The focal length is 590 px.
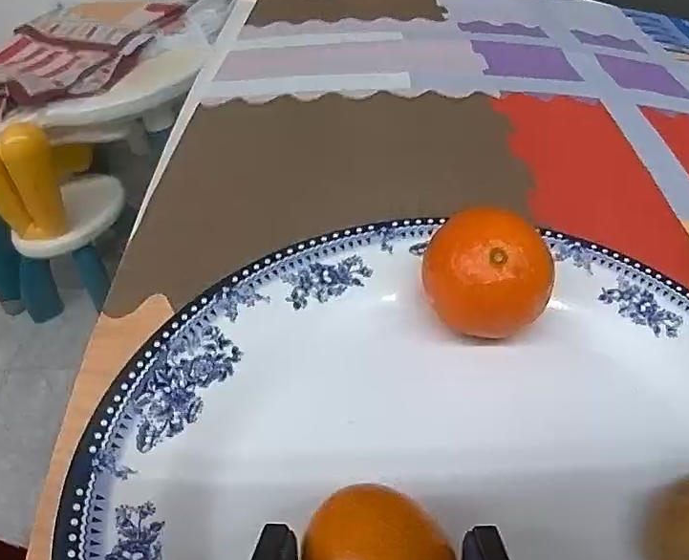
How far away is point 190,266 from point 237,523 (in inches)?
4.25

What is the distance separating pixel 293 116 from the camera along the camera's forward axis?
308 millimetres

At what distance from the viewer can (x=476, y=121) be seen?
0.297m

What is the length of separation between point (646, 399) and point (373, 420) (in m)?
0.084

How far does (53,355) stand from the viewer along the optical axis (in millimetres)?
1173

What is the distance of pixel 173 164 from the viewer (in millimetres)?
276

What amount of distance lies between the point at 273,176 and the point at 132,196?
1135mm

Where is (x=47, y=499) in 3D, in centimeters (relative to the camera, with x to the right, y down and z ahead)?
(-8.3, 5.6, 13.9)

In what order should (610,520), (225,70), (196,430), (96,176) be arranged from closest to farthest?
1. (610,520)
2. (196,430)
3. (225,70)
4. (96,176)

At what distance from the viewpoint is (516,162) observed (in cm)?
26.5

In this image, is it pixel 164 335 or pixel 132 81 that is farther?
pixel 132 81

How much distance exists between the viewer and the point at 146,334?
0.616ft

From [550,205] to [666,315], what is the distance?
0.258ft

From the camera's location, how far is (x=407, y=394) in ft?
0.540

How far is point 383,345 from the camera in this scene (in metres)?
0.178

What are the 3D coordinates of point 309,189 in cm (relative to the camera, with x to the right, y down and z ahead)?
(-1.5, -3.9, 25.2)

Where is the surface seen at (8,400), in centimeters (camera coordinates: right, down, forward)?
(-72.2, 22.4, 109.1)

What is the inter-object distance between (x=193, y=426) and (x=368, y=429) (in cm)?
4.8

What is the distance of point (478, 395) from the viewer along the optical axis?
6.44 inches

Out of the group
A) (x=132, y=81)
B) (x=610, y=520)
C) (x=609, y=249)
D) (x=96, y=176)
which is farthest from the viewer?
(x=96, y=176)

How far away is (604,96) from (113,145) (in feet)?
3.691

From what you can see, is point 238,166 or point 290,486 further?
point 238,166

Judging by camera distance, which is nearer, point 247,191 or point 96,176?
point 247,191
